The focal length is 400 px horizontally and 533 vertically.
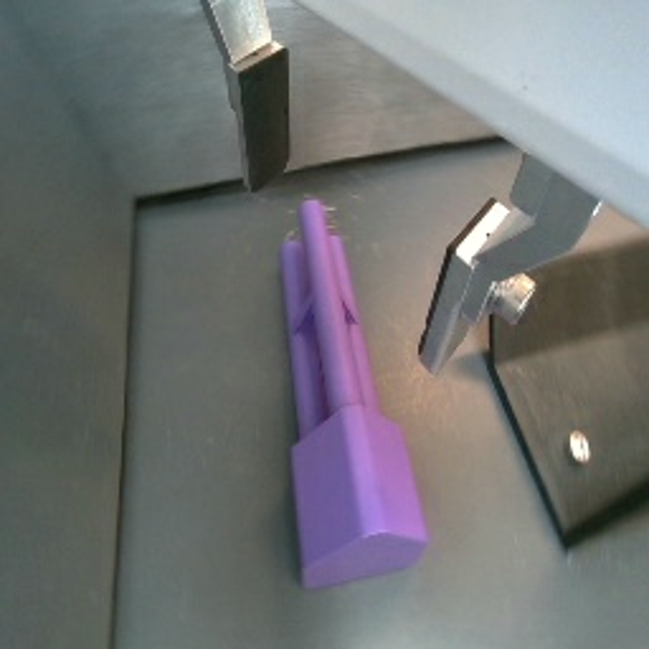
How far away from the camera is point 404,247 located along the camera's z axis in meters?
0.276

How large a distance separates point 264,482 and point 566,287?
7.41 inches

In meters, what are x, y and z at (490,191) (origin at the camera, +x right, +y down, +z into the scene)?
(0.134, -0.078, 0.304)

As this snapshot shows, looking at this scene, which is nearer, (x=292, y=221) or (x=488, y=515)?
(x=488, y=515)

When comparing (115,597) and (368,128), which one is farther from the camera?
(368,128)

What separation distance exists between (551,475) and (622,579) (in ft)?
0.143

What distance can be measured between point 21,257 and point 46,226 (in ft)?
0.076

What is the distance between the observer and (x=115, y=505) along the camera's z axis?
0.185 m

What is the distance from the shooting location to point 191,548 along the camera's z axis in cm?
18.6

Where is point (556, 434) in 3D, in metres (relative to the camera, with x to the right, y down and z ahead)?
(0.127, 0.043, 0.209)

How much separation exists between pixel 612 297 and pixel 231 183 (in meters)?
0.254

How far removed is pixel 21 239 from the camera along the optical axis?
0.646ft

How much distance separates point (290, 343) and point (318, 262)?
38 mm

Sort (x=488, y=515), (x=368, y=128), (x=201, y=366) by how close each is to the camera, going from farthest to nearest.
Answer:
(x=368, y=128)
(x=201, y=366)
(x=488, y=515)

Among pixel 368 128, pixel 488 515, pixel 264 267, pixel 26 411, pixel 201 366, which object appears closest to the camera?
pixel 26 411

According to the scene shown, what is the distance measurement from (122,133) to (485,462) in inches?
10.90

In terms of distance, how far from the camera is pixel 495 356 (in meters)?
0.226

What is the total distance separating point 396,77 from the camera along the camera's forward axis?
0.298 meters

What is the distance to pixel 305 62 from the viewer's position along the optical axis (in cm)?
28.6

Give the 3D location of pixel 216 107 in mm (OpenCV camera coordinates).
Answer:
(-70, -116, 278)

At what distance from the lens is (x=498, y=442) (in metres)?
0.214

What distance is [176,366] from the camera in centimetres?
23.0

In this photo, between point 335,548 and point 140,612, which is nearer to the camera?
point 335,548
